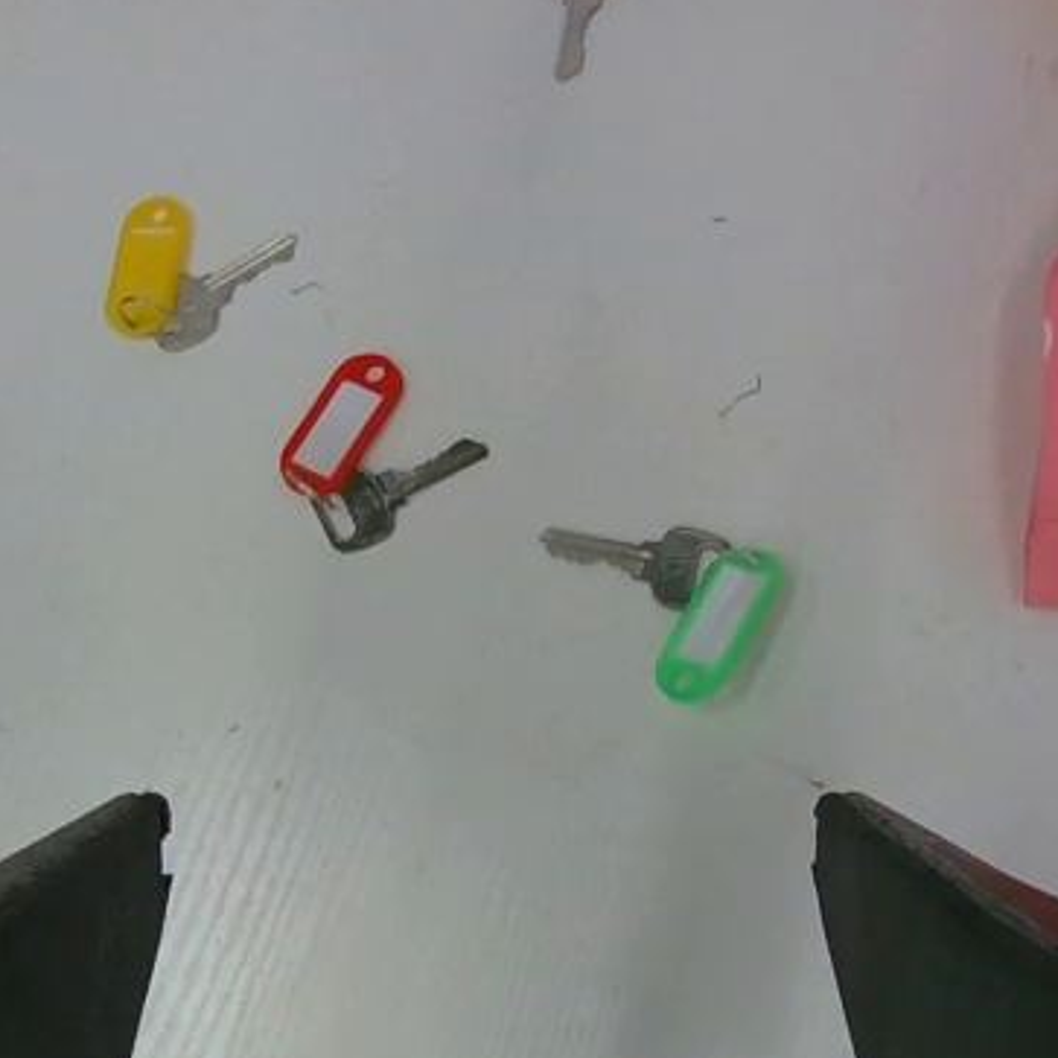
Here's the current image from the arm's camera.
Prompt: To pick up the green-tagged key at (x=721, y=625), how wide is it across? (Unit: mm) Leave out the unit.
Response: 22

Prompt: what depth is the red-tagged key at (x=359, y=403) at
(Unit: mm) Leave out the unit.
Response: 333

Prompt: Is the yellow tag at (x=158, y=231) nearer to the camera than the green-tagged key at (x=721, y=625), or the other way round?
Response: green-tagged key

